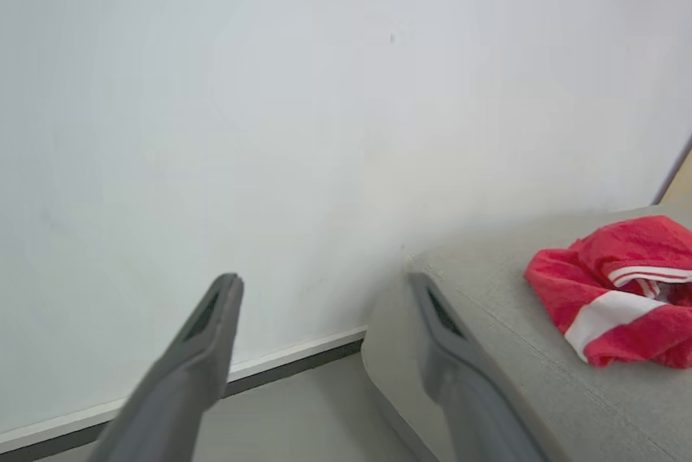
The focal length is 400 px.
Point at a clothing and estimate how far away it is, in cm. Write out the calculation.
Pixel: (636, 291)
Edge pixels: (633, 219), (633, 361)
Size in pixels = 361 - 219 = 142 px
Real size ≈ 15.4 cm
Distance from the camera = focal length * real size / size in pixels = 400 * 15.4 / 142 = 43.4 cm
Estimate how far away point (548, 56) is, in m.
0.693
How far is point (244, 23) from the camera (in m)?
0.417
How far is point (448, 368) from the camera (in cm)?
7.8
